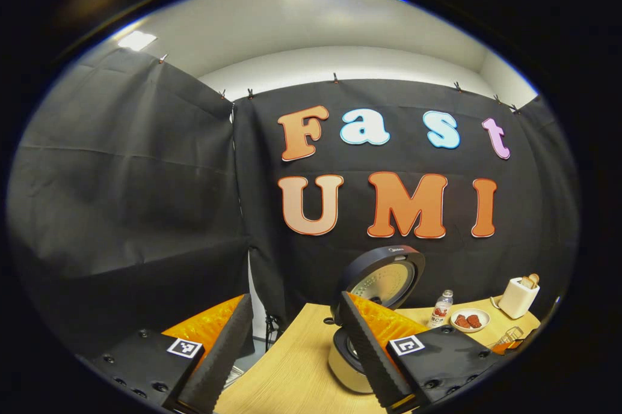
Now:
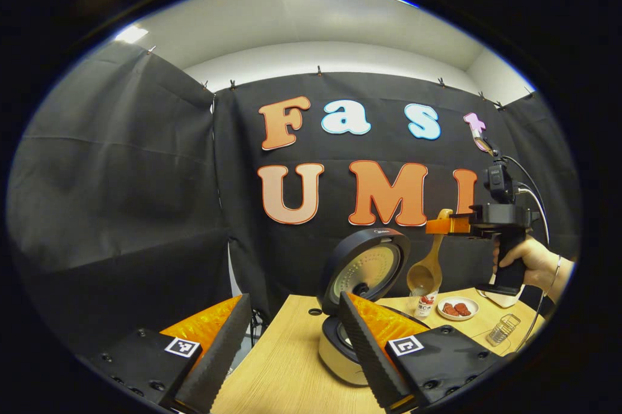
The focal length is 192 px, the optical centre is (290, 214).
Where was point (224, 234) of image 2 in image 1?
[244, 243]
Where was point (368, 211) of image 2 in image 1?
[387, 223]
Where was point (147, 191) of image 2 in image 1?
[169, 202]
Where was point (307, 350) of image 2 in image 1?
[317, 357]
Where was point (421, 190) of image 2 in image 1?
[440, 201]
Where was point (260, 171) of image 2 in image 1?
[281, 182]
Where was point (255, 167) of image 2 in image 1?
[275, 178]
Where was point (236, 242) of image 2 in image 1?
[256, 251]
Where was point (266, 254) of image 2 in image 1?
[285, 263]
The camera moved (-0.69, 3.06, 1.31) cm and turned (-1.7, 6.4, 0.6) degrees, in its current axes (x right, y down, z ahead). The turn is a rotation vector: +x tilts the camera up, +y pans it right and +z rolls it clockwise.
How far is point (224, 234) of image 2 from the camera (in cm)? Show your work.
Match in image 1: (244, 243)
Lens distortion: small
With the camera's turn undone = (244, 243) rotated by (1.7, -6.4, -0.6) degrees = (221, 239)
Parallax in y = 239 − 234 = 5 px, too small to triangulate
Depth by eye ≈ 98.5 cm
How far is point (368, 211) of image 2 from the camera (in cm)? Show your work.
Match in image 1: (387, 223)
Lens distortion: too large to triangulate
Depth by eye ≈ 76.1 cm
